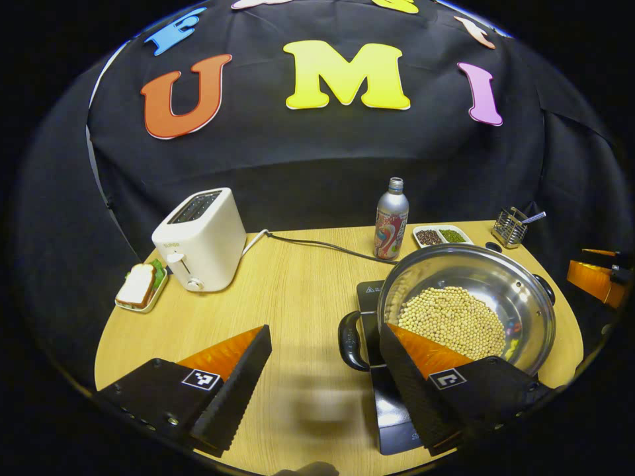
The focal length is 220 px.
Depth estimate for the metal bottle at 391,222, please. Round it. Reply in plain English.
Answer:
I'd estimate 36 cm.
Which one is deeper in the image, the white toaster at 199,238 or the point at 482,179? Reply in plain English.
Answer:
The point at 482,179 is the farther one.
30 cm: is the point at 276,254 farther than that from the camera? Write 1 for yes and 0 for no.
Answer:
1
